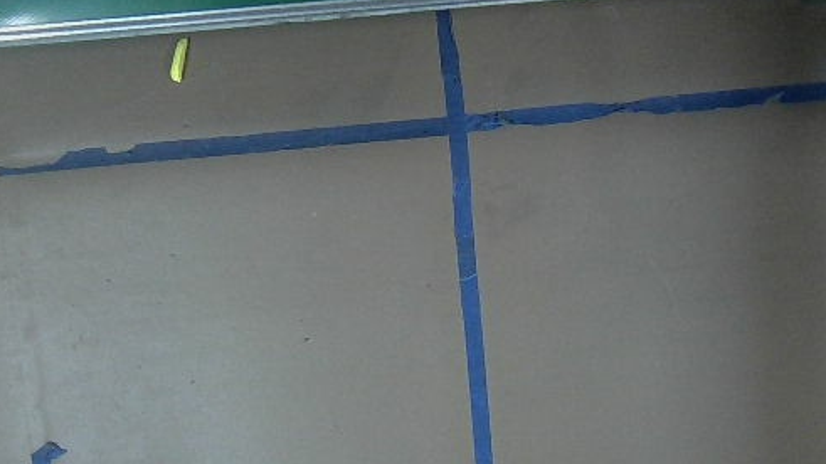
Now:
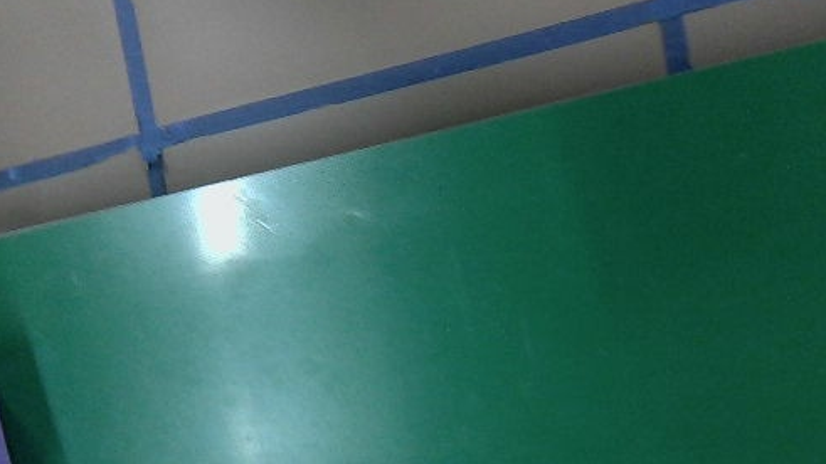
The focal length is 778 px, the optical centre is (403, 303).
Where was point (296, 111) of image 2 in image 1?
out of view
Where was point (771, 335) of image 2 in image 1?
out of view
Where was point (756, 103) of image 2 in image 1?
out of view
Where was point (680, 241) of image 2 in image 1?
out of view
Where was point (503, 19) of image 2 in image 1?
out of view
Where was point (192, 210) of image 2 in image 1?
out of view
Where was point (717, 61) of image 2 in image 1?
out of view
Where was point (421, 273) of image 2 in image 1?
out of view
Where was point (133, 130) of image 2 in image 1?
out of view
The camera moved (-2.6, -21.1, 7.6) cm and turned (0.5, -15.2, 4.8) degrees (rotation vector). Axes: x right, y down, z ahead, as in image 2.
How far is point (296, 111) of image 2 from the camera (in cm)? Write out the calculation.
Same point in image 1: out of view, so can't triangulate
Depth ~ 36.0 cm
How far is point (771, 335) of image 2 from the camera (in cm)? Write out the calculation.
Same point in image 1: out of view, so can't triangulate
Depth ~ 26.6 cm
